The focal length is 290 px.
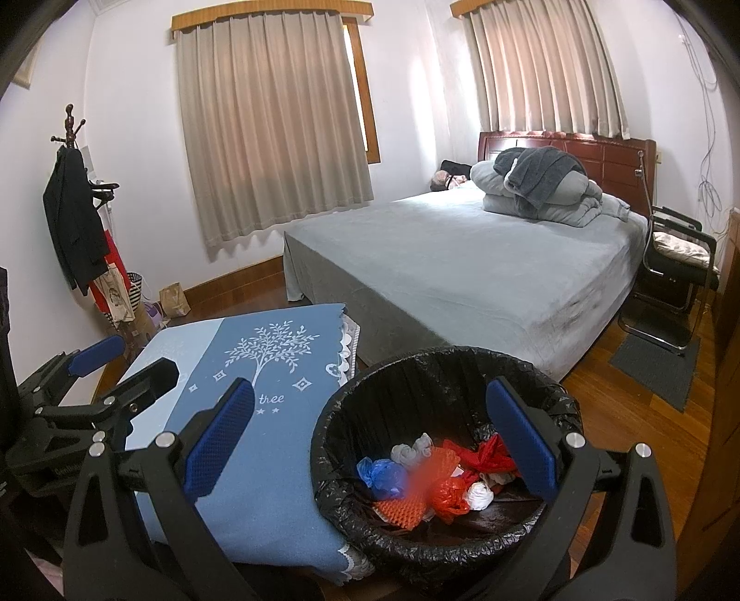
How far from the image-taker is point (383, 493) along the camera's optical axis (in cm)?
35.3

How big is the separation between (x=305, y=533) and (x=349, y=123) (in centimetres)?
264.4

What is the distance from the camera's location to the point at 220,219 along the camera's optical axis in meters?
1.934

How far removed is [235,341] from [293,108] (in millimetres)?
2122

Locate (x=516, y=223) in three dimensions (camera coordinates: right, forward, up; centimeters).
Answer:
(72.2, 124.1, 40.1)

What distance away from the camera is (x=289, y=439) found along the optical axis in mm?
348

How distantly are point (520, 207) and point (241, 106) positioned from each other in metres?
2.102

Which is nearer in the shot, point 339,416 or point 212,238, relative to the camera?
point 339,416

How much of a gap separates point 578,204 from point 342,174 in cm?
186.8

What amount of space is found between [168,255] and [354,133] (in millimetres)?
1901

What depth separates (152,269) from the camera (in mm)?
1804

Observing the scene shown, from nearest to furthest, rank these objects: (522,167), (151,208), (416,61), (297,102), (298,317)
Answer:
(298,317)
(522,167)
(151,208)
(297,102)
(416,61)

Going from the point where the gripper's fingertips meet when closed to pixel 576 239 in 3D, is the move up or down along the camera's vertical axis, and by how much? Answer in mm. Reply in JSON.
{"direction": "up", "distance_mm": 315}

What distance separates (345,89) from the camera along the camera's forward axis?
196.9 cm

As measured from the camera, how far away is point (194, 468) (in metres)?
0.065

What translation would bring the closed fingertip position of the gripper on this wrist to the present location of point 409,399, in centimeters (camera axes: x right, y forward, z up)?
(6.0, 30.7, -11.8)

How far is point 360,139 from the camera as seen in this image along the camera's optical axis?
2238 millimetres

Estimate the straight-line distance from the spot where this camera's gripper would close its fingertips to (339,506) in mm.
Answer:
204

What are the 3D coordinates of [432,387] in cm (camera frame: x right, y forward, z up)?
(9.8, 43.6, -13.5)

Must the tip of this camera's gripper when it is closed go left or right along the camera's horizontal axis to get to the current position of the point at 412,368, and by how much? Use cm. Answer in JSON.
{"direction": "right", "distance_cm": 6.3}

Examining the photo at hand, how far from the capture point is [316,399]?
414 mm

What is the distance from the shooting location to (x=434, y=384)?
436 mm

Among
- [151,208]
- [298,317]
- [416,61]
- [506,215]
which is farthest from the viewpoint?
[416,61]

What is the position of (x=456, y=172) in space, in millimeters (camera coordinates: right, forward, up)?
(876, 2632, 1359)

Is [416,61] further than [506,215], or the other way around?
[416,61]

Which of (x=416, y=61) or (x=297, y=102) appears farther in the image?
(x=416, y=61)

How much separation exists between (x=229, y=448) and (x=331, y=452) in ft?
0.856
